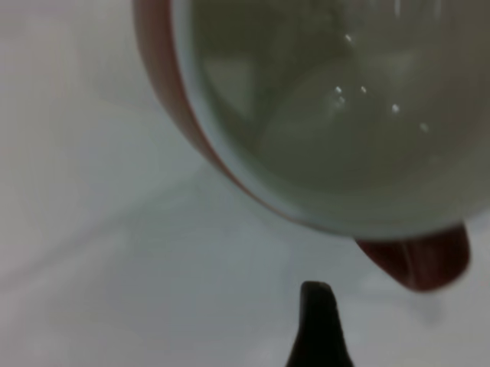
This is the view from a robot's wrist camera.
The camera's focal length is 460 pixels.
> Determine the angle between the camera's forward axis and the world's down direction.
24°
